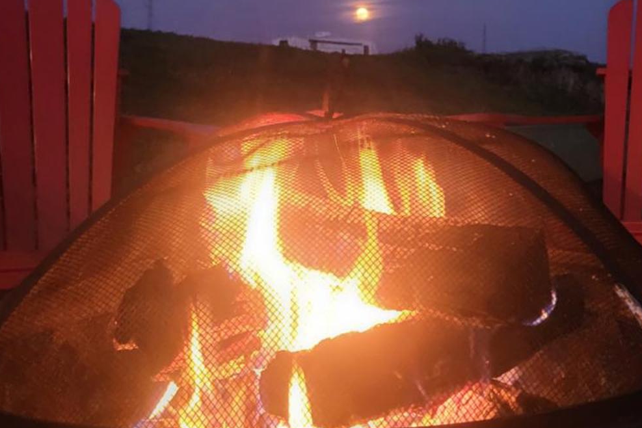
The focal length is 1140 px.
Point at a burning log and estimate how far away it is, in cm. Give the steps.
Pixel: (408, 360)
Endpoints: (260, 399), (580, 319)
Size in pixels = sqrt((580 - 260)^2 + (399 - 319)^2) = 330 px
True size: about 34.7 cm
Depth = focal length * true size / size in pixels = 1140 * 34.7 / 330 = 119.9 cm
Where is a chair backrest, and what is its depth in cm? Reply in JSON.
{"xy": [25, 103], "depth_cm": 234.9}
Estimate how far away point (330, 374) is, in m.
1.176
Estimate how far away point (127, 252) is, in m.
1.336
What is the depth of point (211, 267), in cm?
134.3
